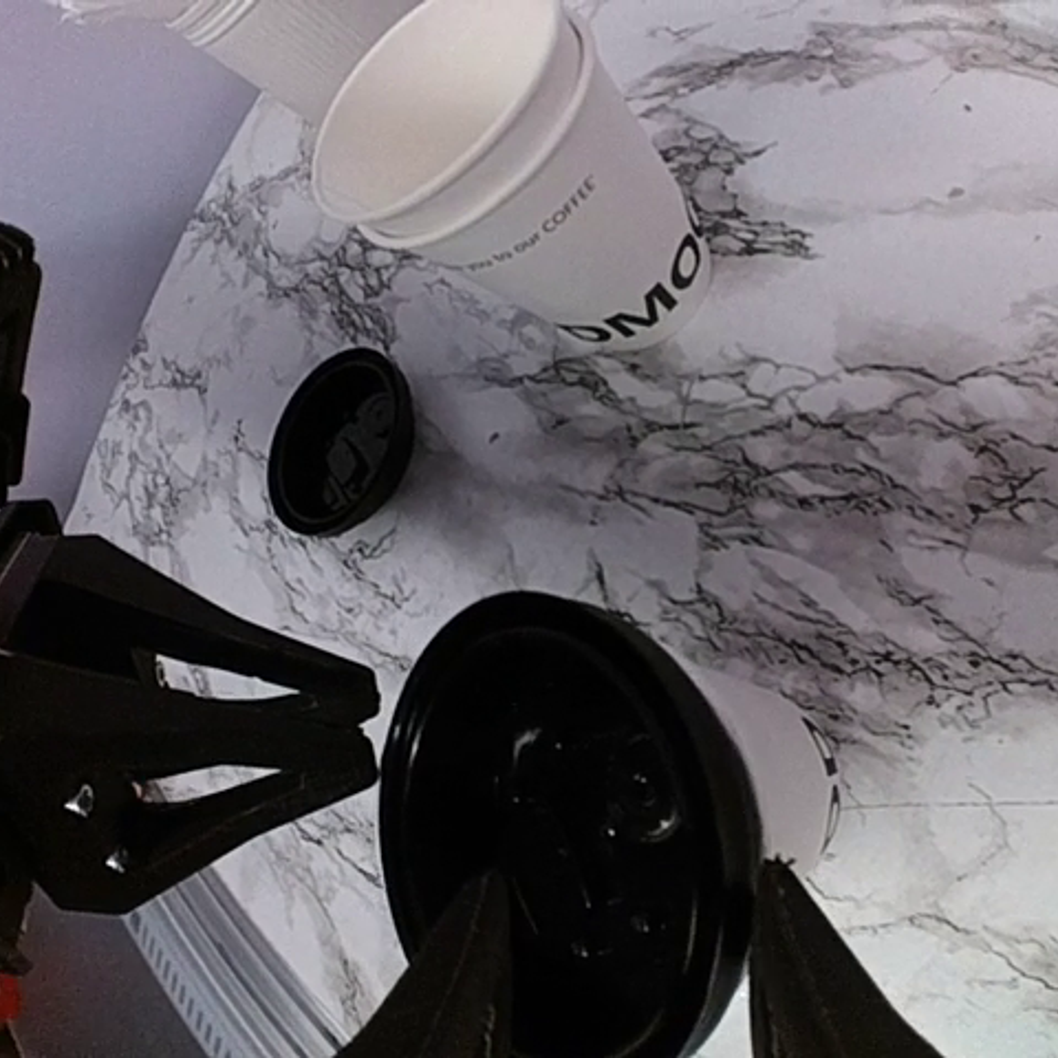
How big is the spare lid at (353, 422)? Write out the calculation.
Real size ≈ 8.9 cm
Opposite edges: (298, 533), (386, 357)
Size in the image = √((386 - 298)² + (533 - 357)²) = 197 px
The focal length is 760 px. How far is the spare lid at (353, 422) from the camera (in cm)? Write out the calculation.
Depth = focal length × real size / size in the image = 760 × 8.9 / 197 = 34.3 cm
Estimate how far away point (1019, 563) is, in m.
0.198
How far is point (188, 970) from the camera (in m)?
0.350
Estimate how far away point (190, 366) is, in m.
0.470
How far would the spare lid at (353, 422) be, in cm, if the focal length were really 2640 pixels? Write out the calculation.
Depth = focal length × real size / size in the image = 2640 × 8.9 / 197 = 119.3 cm
